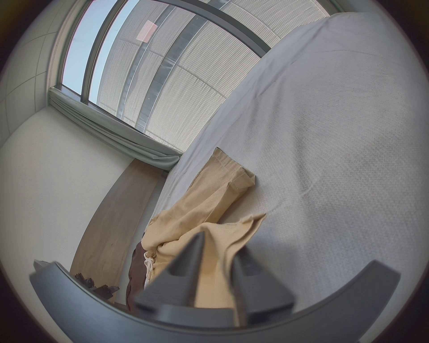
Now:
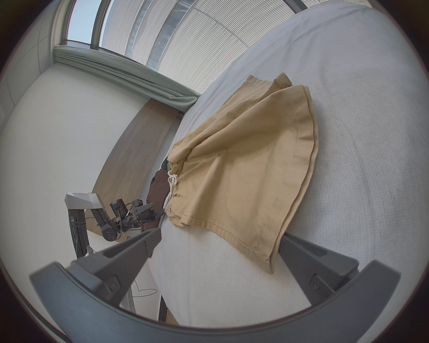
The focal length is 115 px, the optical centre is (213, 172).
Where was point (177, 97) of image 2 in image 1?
[160, 157]
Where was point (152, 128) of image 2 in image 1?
[136, 189]
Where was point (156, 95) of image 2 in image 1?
[140, 155]
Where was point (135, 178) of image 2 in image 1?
[118, 243]
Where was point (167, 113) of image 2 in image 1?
[151, 173]
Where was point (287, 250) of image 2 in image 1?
on the gripper
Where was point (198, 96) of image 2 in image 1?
[180, 155]
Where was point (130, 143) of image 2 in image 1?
[113, 206]
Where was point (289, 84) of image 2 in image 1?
[253, 185]
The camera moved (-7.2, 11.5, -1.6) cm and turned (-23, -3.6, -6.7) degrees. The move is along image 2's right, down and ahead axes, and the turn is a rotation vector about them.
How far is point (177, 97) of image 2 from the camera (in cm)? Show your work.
In image 1: (160, 157)
Lens distortion: too large to triangulate
Estimated depth ≈ 106.8 cm
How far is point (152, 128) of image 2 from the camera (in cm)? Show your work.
In image 1: (136, 189)
Lens distortion: too large to triangulate
Estimated depth ≈ 105.7 cm
